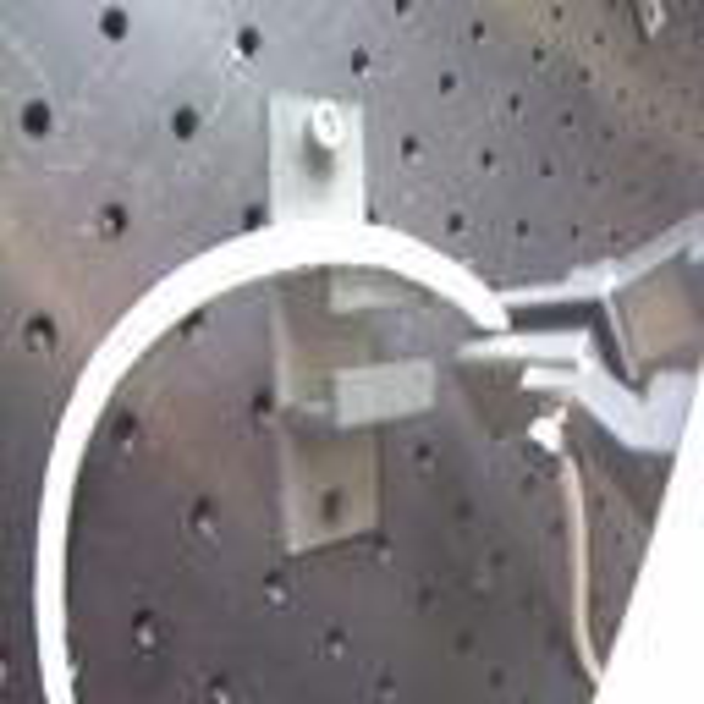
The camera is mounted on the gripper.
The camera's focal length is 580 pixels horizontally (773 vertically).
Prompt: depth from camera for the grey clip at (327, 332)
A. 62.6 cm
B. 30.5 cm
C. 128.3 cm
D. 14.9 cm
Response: D. 14.9 cm

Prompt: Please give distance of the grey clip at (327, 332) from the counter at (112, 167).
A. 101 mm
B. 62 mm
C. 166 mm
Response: B. 62 mm

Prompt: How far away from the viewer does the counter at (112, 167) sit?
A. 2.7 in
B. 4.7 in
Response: B. 4.7 in

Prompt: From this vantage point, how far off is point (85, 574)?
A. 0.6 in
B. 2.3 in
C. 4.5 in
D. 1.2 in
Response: C. 4.5 in

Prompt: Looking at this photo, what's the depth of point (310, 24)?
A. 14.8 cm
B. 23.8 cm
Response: A. 14.8 cm

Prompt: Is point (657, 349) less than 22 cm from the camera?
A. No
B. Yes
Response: B. Yes

